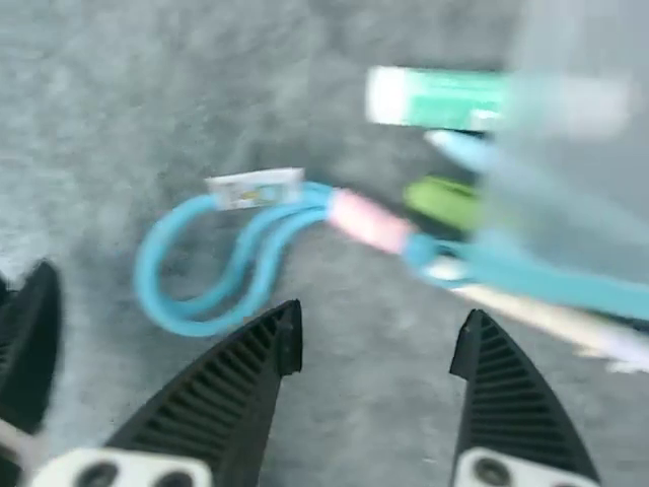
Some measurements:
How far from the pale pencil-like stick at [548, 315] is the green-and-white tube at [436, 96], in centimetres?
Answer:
9.0cm
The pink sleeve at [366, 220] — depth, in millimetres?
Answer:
177mm
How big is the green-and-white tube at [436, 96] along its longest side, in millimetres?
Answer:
50mm
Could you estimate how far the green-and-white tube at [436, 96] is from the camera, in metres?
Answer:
0.167m
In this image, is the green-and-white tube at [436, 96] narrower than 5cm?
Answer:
yes
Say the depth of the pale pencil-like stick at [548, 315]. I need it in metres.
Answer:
0.170m
